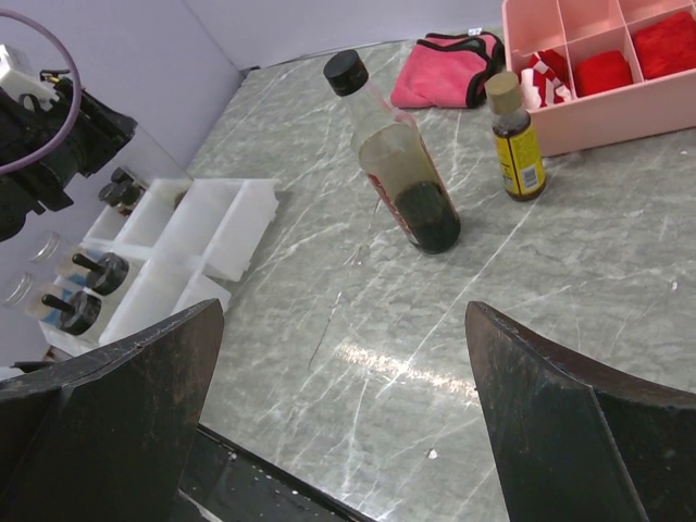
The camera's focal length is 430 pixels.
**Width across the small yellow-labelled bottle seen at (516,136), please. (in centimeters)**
3.7 centimetres

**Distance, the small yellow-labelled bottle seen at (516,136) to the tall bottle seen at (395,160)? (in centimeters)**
12.7 centimetres

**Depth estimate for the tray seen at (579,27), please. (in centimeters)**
57.1 centimetres

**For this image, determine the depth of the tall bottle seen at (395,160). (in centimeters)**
38.4 centimetres

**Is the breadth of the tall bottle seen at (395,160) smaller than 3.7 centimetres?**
nope

